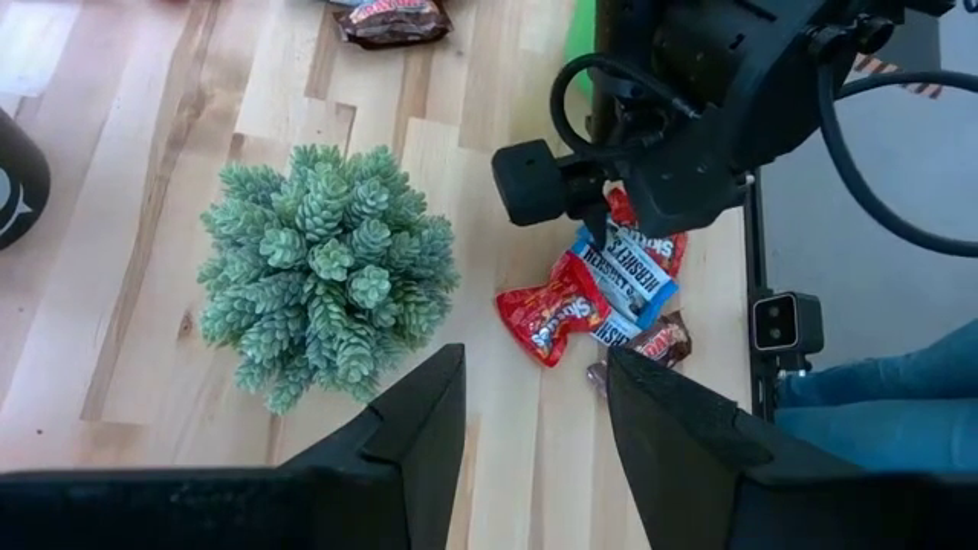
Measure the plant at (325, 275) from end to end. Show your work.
True size ≈ 13.4 cm
Edge pixels: (207, 290), (453, 260)
Size in the image = √((453 - 207)² + (290 - 260)²) = 248 px
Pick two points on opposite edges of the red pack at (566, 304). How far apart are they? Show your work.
True size ≈ 7.4 cm
Edge pixels: (514, 337), (596, 286)
Size in the image = √((596 - 514)² + (337 - 286)²) = 97 px
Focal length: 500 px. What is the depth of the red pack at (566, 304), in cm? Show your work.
Depth = focal length · true size / size in the image = 500 · 7.4 / 97 = 38.1 cm
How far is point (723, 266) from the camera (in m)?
0.45
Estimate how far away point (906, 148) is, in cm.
172.8
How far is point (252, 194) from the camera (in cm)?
27.2
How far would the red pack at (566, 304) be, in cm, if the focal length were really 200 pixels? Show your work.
Depth = focal length · true size / size in the image = 200 · 7.4 / 97 = 15.3 cm
